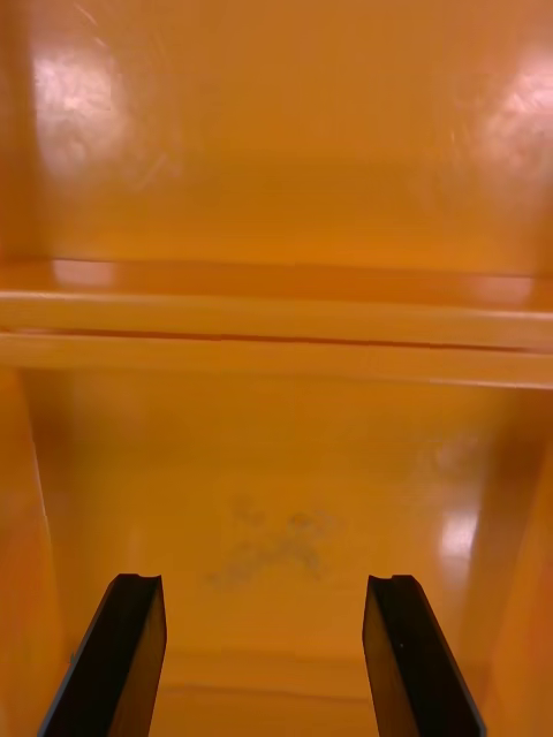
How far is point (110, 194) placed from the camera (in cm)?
22.0

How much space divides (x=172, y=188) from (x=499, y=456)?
229 millimetres

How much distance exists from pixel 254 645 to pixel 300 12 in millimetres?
365

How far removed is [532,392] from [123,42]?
0.265 meters

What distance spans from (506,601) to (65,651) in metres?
0.305

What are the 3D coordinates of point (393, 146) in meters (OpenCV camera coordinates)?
(0.058, -0.102, 0.208)

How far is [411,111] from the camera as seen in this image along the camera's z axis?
0.666ft

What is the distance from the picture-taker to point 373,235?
221mm

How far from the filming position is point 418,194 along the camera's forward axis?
0.214m

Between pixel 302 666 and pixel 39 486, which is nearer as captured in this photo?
pixel 39 486

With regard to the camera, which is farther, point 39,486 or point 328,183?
point 39,486

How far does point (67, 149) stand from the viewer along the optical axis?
0.214 metres

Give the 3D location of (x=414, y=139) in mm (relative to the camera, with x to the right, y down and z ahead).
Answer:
(68, -105, 207)

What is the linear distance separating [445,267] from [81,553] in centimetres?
27.8

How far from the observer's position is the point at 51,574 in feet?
0.976

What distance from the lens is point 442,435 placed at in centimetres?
25.5

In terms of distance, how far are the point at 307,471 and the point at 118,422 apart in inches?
4.43

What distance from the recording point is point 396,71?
198 mm

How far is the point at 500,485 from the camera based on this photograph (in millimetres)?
264

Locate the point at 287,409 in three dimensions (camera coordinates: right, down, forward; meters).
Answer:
(0.012, 0.023, 0.253)

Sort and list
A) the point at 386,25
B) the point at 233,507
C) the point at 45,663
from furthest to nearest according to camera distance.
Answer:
the point at 45,663, the point at 233,507, the point at 386,25

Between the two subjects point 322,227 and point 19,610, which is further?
point 19,610

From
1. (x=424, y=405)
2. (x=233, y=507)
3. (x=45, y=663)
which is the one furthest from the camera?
(x=45, y=663)
